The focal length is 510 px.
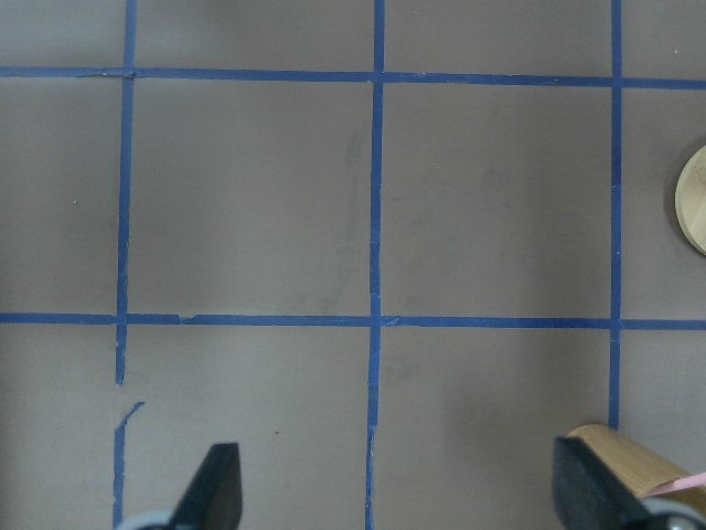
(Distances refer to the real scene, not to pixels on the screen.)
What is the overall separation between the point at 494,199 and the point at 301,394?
0.873 ft

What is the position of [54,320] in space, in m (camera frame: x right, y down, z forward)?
(-0.289, 0.053, 0.492)

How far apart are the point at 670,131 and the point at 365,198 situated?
0.306 m

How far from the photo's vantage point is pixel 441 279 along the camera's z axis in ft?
1.634

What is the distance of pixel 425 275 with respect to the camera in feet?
1.633

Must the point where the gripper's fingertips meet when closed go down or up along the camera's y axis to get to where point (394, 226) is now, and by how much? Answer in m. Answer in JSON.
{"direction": "up", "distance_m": 0.095}

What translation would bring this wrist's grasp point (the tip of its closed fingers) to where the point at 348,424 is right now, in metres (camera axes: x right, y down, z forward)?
(-0.019, 0.097, 0.336)

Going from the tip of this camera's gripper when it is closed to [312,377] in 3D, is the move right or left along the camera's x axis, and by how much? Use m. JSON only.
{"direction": "left", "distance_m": 0.053}

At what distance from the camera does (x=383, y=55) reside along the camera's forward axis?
497mm

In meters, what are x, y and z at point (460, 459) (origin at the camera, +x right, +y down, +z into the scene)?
(0.102, 0.189, 0.498)

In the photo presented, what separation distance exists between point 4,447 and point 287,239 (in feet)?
1.112

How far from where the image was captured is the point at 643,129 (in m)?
0.501

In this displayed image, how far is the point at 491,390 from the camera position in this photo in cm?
49.9

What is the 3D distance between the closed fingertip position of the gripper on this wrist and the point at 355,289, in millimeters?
339

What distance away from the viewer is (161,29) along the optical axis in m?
0.494

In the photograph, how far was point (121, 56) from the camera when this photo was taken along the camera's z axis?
1.618 feet

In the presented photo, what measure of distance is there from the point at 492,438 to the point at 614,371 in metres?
0.137

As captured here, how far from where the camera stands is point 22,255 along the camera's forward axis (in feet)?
1.614

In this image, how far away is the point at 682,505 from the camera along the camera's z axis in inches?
15.10

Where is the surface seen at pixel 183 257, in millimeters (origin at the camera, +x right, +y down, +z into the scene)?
(-165, -7, 494)

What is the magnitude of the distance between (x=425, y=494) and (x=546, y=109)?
0.392 metres
